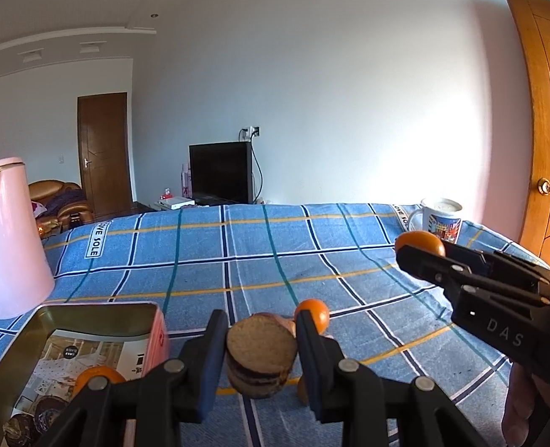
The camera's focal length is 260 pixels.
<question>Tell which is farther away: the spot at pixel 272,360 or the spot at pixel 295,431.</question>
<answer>The spot at pixel 295,431.</answer>
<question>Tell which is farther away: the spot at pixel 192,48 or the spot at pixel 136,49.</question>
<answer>The spot at pixel 136,49.</answer>
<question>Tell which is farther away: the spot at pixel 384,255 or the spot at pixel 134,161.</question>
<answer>The spot at pixel 134,161.</answer>
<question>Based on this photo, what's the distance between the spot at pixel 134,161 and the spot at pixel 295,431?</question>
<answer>453.9 centimeters.</answer>
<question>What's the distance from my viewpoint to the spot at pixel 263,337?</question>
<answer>10.8 centimeters.</answer>
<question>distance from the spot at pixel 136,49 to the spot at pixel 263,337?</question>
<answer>462.1 centimeters.</answer>
